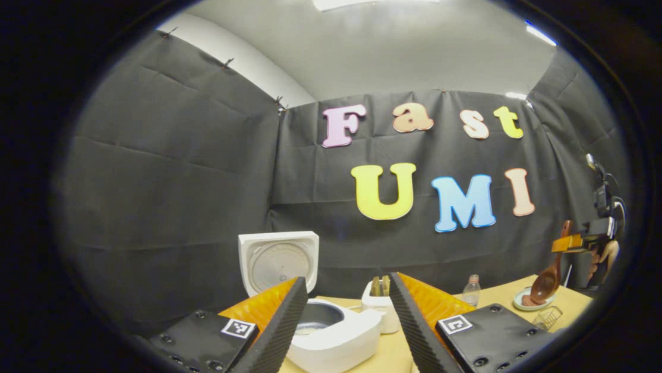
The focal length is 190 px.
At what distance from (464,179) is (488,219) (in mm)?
272

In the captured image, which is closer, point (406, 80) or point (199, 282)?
point (199, 282)

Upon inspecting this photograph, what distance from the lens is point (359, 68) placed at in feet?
7.565

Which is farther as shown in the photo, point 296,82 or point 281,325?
point 296,82

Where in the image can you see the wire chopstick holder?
[547, 317]

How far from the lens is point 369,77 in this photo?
97.00 inches

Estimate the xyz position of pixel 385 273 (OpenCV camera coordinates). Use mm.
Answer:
(267, 493, 828)

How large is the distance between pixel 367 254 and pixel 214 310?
0.883 meters

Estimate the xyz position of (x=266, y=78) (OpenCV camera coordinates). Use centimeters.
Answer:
(-88.5, -163.2, 204.9)

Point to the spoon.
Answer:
[547,280]

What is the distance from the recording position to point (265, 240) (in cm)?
46.7

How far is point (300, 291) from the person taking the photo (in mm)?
124

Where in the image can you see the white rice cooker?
[334, 344]

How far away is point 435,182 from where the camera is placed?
0.864 m

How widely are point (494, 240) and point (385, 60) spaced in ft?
8.956

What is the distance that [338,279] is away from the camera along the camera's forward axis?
90.2 cm

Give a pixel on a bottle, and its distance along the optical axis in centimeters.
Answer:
[471, 289], 36.5 centimeters

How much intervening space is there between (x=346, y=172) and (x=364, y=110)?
20.39 inches

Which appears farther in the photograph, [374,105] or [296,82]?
[296,82]

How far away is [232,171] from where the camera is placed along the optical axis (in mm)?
944

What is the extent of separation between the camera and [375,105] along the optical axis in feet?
3.835
